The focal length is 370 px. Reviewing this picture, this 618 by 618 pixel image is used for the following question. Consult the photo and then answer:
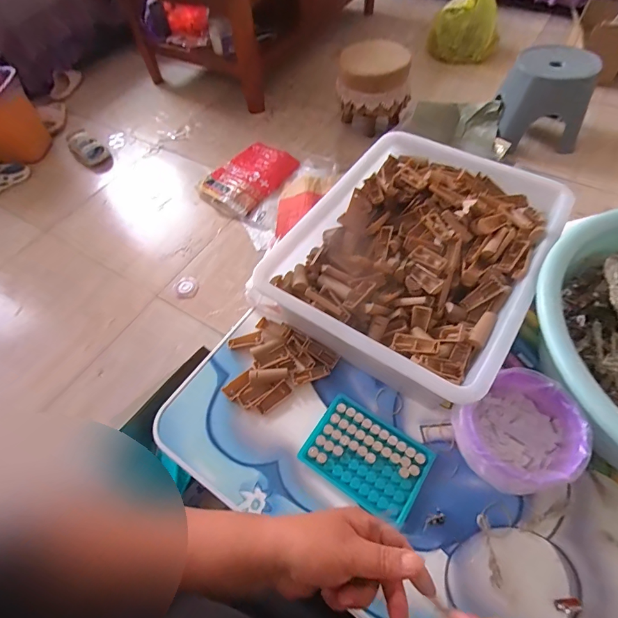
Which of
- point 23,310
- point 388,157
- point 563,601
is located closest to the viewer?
point 563,601

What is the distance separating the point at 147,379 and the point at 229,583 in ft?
3.138

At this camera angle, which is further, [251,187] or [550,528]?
[251,187]

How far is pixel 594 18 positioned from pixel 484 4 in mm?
483

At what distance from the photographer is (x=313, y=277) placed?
0.488 meters

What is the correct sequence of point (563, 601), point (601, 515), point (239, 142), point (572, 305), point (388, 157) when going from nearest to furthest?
point (563, 601) < point (601, 515) < point (572, 305) < point (388, 157) < point (239, 142)

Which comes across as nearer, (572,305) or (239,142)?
(572,305)

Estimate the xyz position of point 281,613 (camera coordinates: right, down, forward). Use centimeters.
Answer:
(-2.2, 25.0, 30.6)

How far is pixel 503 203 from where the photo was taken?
508 millimetres

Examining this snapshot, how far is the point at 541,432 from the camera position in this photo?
393mm

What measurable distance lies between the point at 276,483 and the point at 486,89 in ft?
7.331

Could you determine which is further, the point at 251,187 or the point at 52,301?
the point at 251,187

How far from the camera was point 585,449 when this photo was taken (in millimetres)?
347

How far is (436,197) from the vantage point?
534 mm

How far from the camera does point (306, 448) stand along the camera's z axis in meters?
0.437

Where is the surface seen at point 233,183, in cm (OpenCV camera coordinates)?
(-28.8, -48.2, 143.2)

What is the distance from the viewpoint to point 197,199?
1.437m

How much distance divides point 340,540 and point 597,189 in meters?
1.586

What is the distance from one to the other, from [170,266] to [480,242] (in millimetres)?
1045

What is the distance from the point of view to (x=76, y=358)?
3.567 feet

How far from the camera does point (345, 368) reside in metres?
0.496

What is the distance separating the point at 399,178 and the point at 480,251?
17.1cm

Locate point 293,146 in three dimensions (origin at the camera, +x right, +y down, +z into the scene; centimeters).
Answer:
(-6.9, -71.8, 165.3)
